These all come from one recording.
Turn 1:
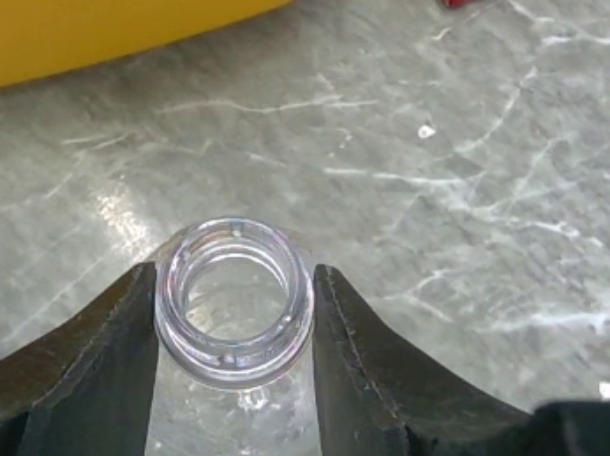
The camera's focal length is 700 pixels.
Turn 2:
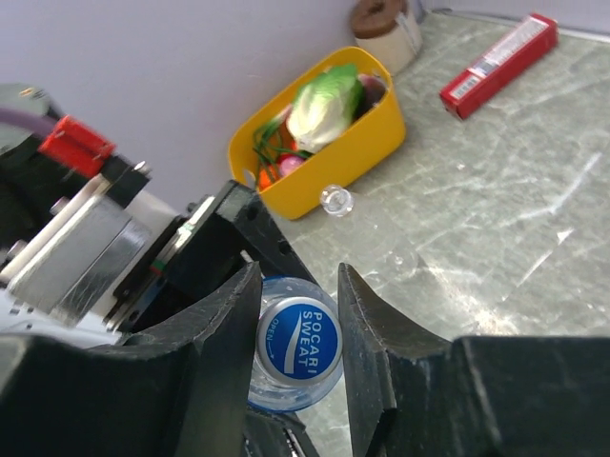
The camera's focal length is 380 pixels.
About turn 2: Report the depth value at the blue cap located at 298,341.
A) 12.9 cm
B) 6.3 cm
A) 12.9 cm
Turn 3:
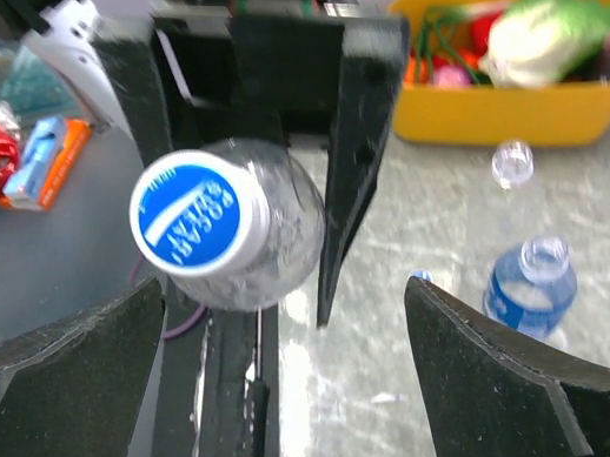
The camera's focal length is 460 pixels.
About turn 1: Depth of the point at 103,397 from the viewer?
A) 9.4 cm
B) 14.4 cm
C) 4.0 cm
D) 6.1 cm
A) 9.4 cm
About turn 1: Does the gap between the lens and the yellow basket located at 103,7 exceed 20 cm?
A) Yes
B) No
A) Yes
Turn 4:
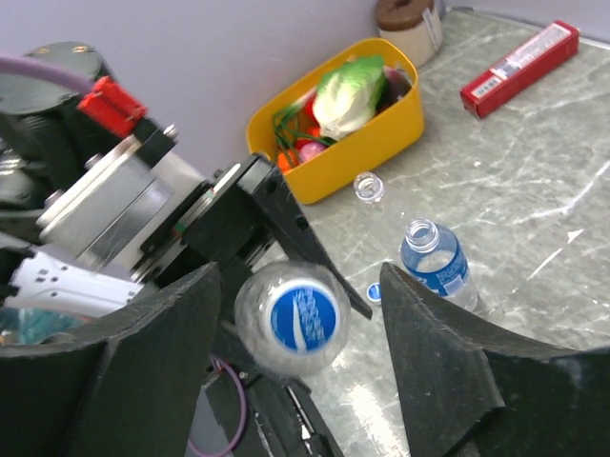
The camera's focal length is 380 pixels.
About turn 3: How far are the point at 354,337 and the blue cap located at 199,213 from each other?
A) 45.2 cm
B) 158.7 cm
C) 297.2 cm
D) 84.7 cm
A) 45.2 cm
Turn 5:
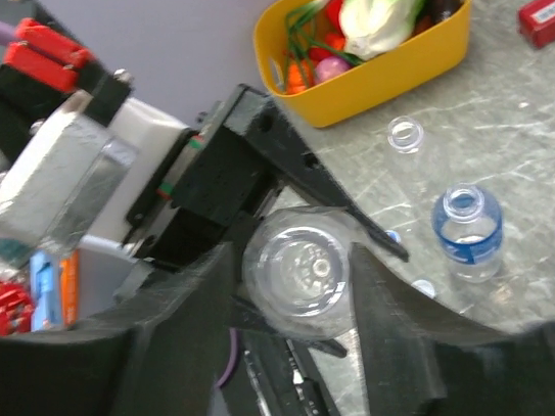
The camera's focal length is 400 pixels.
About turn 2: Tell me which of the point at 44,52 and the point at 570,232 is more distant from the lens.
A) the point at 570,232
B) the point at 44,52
B) the point at 44,52
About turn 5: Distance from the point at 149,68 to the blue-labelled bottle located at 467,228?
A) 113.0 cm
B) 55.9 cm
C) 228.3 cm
B) 55.9 cm
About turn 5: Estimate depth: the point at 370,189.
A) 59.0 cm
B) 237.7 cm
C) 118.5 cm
A) 59.0 cm
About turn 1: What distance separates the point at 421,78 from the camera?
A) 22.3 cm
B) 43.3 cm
B) 43.3 cm
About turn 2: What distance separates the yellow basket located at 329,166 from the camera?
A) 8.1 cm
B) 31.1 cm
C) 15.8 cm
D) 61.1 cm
D) 61.1 cm
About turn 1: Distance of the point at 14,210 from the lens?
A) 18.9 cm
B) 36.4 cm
B) 36.4 cm
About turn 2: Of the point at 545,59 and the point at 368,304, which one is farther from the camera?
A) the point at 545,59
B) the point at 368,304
A) the point at 545,59
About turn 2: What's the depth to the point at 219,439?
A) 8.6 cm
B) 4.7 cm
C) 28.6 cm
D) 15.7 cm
A) 8.6 cm
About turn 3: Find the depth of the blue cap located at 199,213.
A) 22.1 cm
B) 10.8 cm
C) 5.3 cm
B) 10.8 cm
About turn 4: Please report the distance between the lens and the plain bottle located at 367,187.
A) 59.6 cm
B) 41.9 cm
B) 41.9 cm
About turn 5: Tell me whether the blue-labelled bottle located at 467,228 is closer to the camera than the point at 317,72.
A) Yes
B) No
A) Yes
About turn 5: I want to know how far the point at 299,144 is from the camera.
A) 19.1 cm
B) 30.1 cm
A) 19.1 cm
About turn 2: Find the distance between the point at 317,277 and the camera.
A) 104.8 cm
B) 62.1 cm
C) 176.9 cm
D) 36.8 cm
B) 62.1 cm
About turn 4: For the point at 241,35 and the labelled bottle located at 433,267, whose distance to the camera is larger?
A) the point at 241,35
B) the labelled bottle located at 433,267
A) the point at 241,35
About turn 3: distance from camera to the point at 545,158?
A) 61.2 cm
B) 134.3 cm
A) 61.2 cm
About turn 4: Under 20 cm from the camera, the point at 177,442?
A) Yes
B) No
A) Yes
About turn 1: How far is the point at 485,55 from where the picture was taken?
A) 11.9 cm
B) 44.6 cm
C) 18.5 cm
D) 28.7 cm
B) 44.6 cm
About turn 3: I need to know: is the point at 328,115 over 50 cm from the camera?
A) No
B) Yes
A) No
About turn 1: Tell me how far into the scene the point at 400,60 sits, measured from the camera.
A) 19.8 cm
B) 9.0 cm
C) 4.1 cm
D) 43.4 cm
D) 43.4 cm
